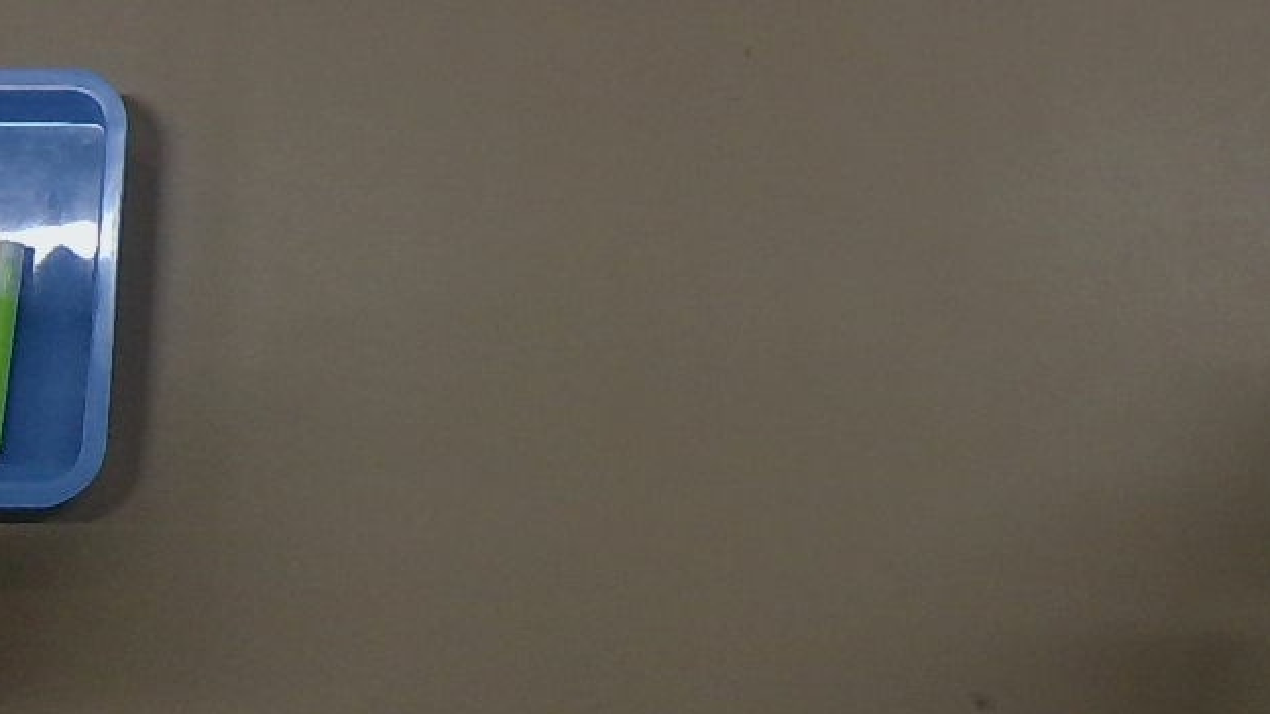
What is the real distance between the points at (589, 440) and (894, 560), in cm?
20.3
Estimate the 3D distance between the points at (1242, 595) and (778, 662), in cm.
28.9
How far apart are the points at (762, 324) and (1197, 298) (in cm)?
27.8
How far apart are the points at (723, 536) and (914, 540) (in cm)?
11.8
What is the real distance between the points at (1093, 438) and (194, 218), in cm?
58.6
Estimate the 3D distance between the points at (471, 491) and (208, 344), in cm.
19.0
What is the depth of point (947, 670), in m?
0.85
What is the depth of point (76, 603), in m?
0.84
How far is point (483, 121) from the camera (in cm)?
89.8
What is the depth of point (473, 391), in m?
0.88
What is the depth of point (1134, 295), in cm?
88.9
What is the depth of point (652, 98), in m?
0.90
